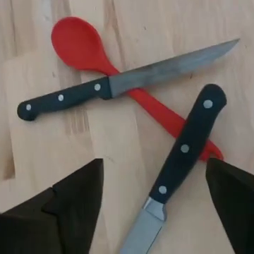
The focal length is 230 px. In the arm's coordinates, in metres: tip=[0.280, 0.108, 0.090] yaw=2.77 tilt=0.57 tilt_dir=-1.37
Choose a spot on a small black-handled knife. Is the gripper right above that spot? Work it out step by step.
Small black-handled knife: pixel (187, 149)
Spot straight below the gripper: (175, 161)
Error right in the picture ≈ 0.008 m
Error up in the picture ≈ 0.009 m
Picture right, in the arm's axes = (cos(yaw), sin(yaw)) = (cos(2.77), sin(2.77)) = (-0.932, 0.363)
Picture up, in the arm's axes = (-sin(yaw), cos(yaw)) = (-0.363, -0.932)
Move = error right × picture right + error up × picture up = 0.008 × (-0.932, 0.363) + 0.009 × (-0.363, -0.932) = (-0.011, -0.005) m
Goal = tip + move = (0.280, 0.108) + (-0.011, -0.005) = (0.269, 0.103) m
Length of the move = √((-0.011)² + (-0.005)²) = 0.012 m
Lined up (within 0.02 m)? 0.012 < 0.02, so yes
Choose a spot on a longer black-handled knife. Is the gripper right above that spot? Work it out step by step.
Longer black-handled knife: pixel (118, 83)
Spot straight below the gripper: (175, 161)
Error right in the picture ≈ -0.050 m
Error up in the picture ≈ 0.067 m
Picture right, in the arm's axes = (cos(yaw), sin(yaw)) = (cos(2.77), sin(2.77)) = (-0.932, 0.363)
Picture up, in the arm's axes = (-sin(yaw), cos(yaw)) = (-0.363, -0.932)
Move = error right × picture right + error up × picture up = -0.050 × (-0.932, 0.363) + 0.067 × (-0.363, -0.932) = (0.022, -0.081) m
Goal = tip + move = (0.280, 0.108) + (0.022, -0.081) = (0.302, 0.027) m
Length of the move = √(0.022² + (-0.081)²) = 0.084 m
Lined up (within 0.02 m)? 0.084 ≥ 0.02, so no
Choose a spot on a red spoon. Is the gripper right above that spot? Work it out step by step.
Red spoon: pixel (78, 42)
Spot straight below the gripper: (175, 161)
Error right in the picture ≈ -0.093 m
Error up in the picture ≈ 0.114 m
Picture right, in the arm's axes = (cos(yaw), sin(yaw)) = (cos(2.77), sin(2.77)) = (-0.932, 0.363)
Picture up, in the arm's axes = (-sin(yaw), cos(yaw)) = (-0.363, -0.932)
Move = error right × picture right + error up × picture up = -0.093 × (-0.932, 0.363) + 0.114 × (-0.363, -0.932) = (0.045, -0.140) m
Goal = tip + move = (0.280, 0.108) + (0.045, -0.140) = (0.325, -0.032) m
Length of the move = √(0.045² + (-0.140)²) = 0.147 m
Lined up (within 0.02 m)? 0.147 ≥ 0.02, so no
